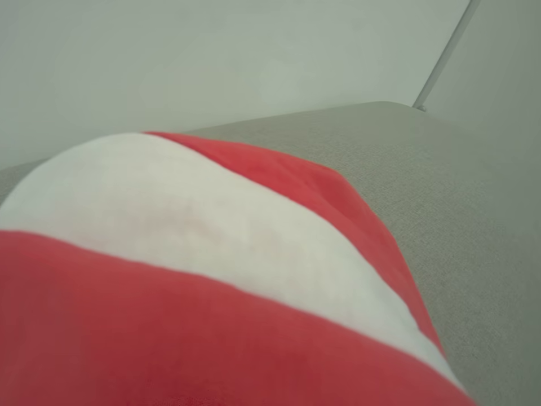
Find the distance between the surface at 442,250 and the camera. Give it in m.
about 0.282 m
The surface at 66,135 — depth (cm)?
about 35.0 cm
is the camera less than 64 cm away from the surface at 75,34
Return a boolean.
true
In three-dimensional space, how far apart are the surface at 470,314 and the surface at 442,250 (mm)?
about 69 mm
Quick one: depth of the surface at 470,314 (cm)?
about 22.9 cm
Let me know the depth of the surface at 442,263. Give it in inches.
about 10.5 in
